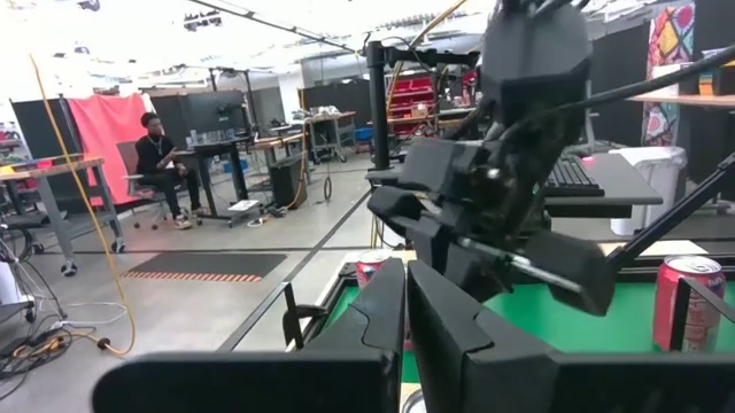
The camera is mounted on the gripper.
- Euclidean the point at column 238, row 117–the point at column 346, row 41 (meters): 2.34
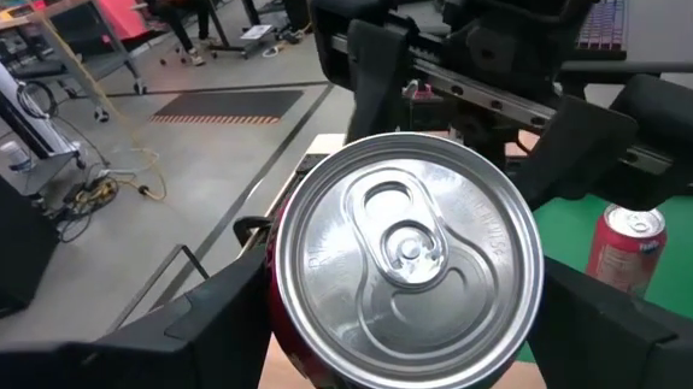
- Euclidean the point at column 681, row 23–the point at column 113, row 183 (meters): 3.15
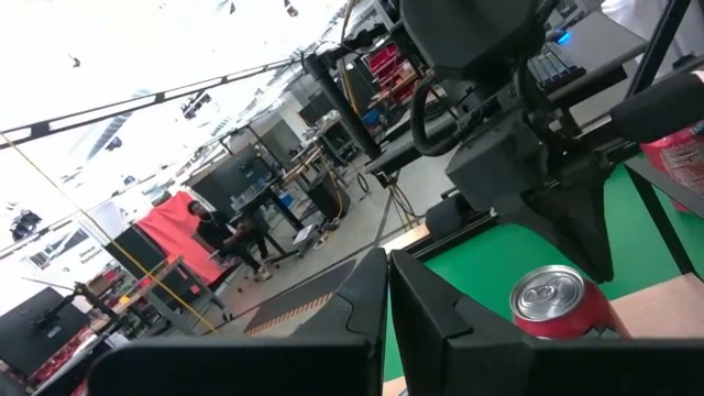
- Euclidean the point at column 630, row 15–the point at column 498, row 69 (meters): 2.92
